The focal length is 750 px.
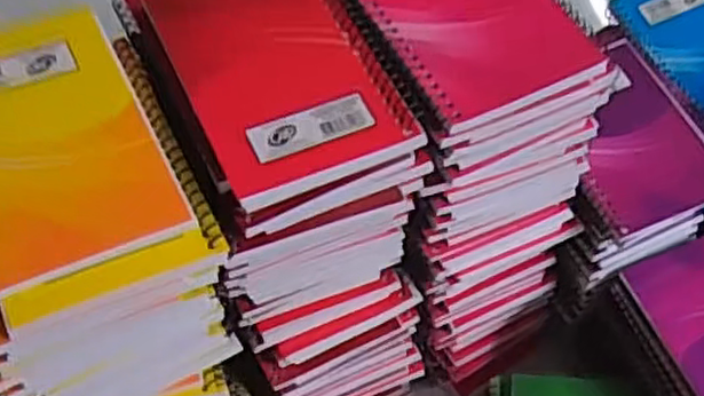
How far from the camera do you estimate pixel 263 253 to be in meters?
0.35

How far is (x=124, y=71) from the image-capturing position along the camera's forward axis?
0.37m

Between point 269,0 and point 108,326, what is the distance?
16.4cm

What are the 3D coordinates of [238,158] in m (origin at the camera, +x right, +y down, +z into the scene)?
(-0.043, -0.014, 0.321)

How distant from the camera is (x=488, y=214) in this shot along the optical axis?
0.40 m

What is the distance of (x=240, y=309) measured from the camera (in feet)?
1.29

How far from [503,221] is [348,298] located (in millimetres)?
96

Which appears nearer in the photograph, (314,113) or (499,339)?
(314,113)

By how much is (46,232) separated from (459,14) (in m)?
0.20

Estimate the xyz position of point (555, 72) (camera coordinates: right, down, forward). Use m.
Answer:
(0.093, -0.057, 0.342)

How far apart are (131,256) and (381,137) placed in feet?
0.36

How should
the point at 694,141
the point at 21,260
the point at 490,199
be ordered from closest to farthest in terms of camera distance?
1. the point at 21,260
2. the point at 490,199
3. the point at 694,141

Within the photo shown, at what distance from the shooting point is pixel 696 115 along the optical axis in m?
0.45

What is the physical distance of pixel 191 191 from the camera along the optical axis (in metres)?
0.33

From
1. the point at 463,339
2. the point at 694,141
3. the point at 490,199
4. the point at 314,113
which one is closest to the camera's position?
the point at 314,113

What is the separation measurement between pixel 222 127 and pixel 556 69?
0.486 ft

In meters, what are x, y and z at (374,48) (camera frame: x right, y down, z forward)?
(0.012, -0.066, 0.355)

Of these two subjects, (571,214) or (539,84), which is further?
(571,214)

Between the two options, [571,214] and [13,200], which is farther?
[571,214]

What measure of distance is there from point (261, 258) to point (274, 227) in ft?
0.08

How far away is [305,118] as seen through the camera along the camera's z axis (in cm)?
33.3

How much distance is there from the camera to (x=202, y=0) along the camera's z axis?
0.38 m

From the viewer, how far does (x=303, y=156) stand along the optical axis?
0.32 metres
